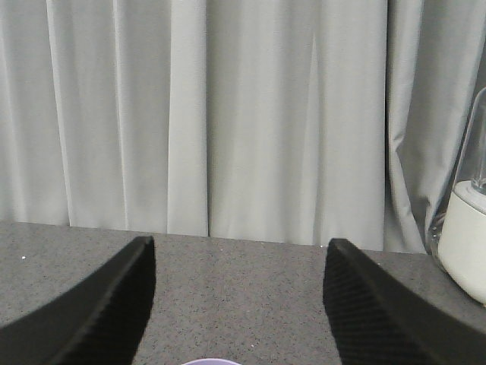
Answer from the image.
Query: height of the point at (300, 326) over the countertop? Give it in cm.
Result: 0.0 cm
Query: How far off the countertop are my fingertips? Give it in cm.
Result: 34.0 cm
